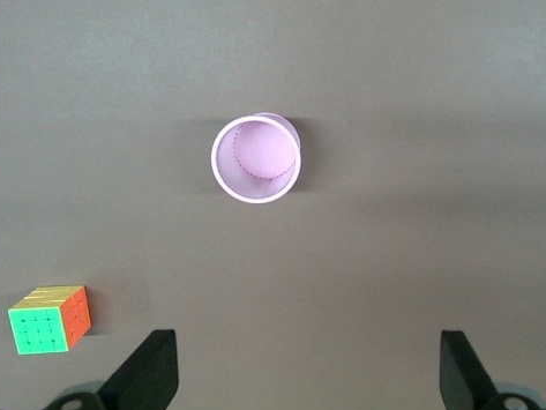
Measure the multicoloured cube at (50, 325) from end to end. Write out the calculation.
True span ≈ 8.3 cm
Edges: (47, 286), (52, 352)
Apparent span = √((52 - 47)² + (352 - 286)²) = 66 px
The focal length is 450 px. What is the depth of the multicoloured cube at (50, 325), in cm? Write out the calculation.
Depth = focal length · true span / apparent span = 450 · 8.3 / 66 = 56.6 cm
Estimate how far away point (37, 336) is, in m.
0.529
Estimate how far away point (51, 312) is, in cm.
52.1
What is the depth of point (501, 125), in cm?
55.5
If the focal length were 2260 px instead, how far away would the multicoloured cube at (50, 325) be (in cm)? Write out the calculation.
Depth = focal length · true span / apparent span = 2260 · 8.3 / 66 = 284.2 cm
